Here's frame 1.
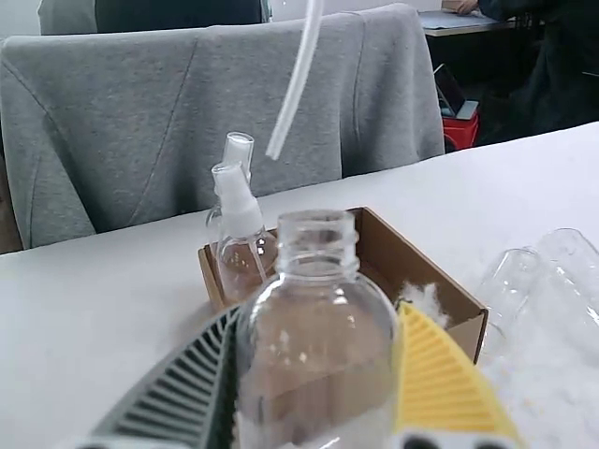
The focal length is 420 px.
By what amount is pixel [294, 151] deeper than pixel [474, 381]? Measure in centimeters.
approx. 42.9 cm
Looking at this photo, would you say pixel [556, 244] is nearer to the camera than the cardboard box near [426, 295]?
no
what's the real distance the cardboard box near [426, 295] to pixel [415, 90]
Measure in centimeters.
approx. 33.7 cm
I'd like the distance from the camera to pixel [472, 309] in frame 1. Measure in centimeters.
approx. 27.9 cm
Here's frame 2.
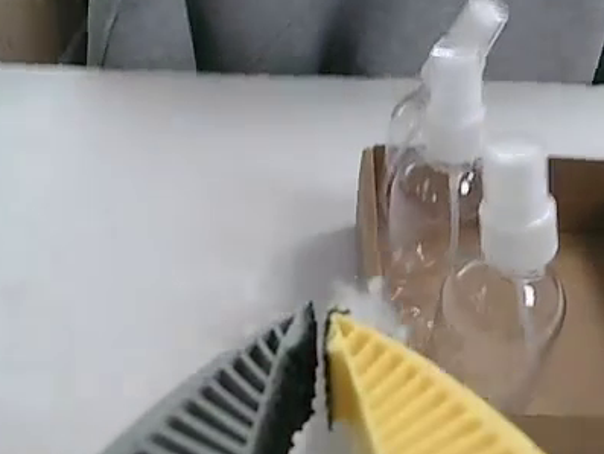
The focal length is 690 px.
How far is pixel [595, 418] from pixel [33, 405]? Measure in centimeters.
approx. 21.4 cm
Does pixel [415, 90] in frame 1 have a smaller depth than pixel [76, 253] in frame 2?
no
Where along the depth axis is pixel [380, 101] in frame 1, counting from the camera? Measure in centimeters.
approx. 55.2 cm
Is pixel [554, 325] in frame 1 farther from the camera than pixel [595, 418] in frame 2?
yes
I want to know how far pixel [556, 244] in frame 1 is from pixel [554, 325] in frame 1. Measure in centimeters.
approx. 10.6 cm
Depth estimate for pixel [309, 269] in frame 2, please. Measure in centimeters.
approx. 34.9 cm
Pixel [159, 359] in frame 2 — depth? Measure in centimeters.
approx. 30.6 cm
